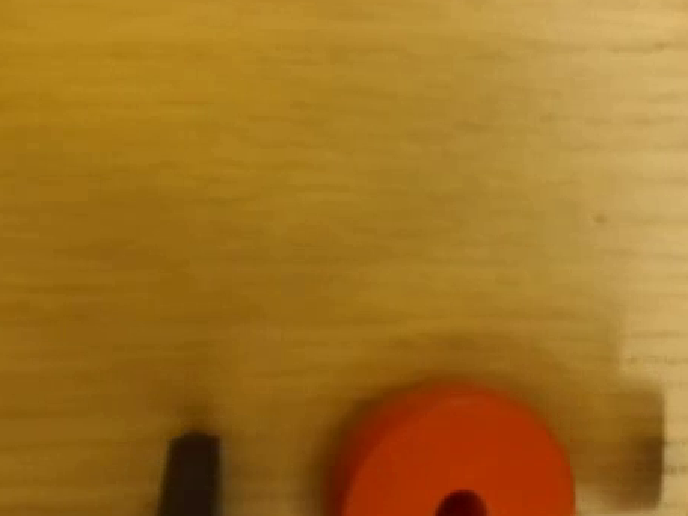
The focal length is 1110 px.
In this image, the depth of the point at (x=439, y=38) is roughly 15.7 centimeters.
The depth of the point at (x=260, y=234) is 15.7 centimeters.
In the real scene, the point at (x=260, y=234) and the point at (x=439, y=38) are separated by 3.7 centimeters, point to point.
From the lens, the point at (x=310, y=334) is about 16.1 centimeters away.
